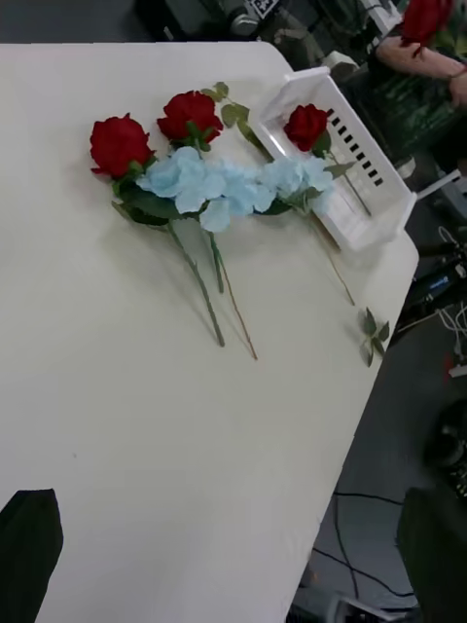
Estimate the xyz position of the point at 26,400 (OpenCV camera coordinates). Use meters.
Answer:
(-0.183, 0.079, 0.338)

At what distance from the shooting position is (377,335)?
757 millimetres

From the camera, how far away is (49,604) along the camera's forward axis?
0.965 ft

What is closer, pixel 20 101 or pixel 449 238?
pixel 20 101

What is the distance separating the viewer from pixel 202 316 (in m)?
0.50

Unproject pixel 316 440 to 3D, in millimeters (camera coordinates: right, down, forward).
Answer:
(123, 185, 547)

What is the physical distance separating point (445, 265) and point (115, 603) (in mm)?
1305

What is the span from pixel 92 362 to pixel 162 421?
0.10m

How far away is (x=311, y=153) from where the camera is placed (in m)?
0.86

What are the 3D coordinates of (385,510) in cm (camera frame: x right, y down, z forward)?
(70.2, 90.5, 171.9)

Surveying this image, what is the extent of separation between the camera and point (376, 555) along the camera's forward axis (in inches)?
62.06

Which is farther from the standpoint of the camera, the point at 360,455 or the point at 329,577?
the point at 360,455

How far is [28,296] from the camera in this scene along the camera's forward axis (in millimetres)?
374

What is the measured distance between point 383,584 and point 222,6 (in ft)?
9.13

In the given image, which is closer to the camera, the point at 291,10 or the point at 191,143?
the point at 191,143

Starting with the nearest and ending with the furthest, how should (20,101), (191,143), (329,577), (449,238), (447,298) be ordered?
(20,101), (191,143), (447,298), (329,577), (449,238)

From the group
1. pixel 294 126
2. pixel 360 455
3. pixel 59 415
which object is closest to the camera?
pixel 59 415

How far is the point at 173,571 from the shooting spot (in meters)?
0.36

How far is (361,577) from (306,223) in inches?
57.76

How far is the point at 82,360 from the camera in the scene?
1.255 ft

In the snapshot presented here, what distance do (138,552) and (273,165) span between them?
58.4 cm

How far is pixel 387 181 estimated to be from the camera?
0.90 meters

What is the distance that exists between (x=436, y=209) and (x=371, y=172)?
3.54 meters
